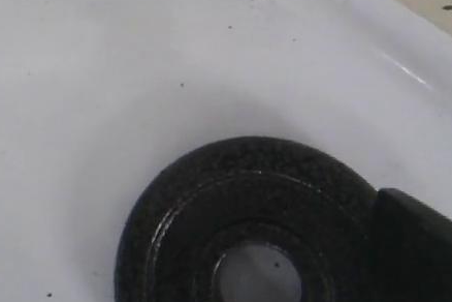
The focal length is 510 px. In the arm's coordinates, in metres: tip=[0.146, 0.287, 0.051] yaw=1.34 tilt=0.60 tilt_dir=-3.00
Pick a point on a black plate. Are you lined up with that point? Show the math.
Black plate: pixel (181, 242)
Going straight down, the gripper lands at: (202, 228)
Offset right in the image ≈ -0.006 m
Offset up in the image ≈ -0.005 m
Image right, in the arm's axes = (cos(yaw), sin(yaw)) = (cos(1.34), sin(1.34)) = (0.229, 0.973)
Image up, in the arm's axes = (-sin(yaw), cos(yaw)) = (-0.973, 0.229)
Move = offset right × image right + offset up × image up = -0.006 × (0.229, 0.973) + (-0.005) × (-0.973, 0.229) = (0.003, -0.007) m
Target = tip + move = (0.146, 0.287) + (0.003, -0.007) = (0.149, 0.280) m
Distance to move = √(0.003² + (-0.007)²) = 0.008 m
Lined up (within 0.02 m)? 0.008 < 0.02, so yes
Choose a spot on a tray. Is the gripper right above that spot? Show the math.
Tray: pixel (46, 25)
Going straight down, the gripper lands at: (202, 228)
Offset right in the image ≈ -0.064 m
Offset up in the image ≈ 0.074 m
Image right, in the arm's axes = (cos(yaw), sin(yaw)) = (cos(1.34), sin(1.34)) = (0.229, 0.973)
Image up, in the arm's axes = (-sin(yaw), cos(yaw)) = (-0.973, 0.229)
Move = offset right × image right + offset up × image up = -0.064 × (0.229, 0.973) + 0.074 × (-0.973, 0.229) = (-0.087, -0.045) m
Target = tip + move = (0.146, 0.287) + (-0.087, -0.045) = (0.059, 0.242) m
Distance to move = √((-0.087)² + (-0.045)²) = 0.098 m
Lined up (within 0.02 m)? 0.098 ≥ 0.02, so no
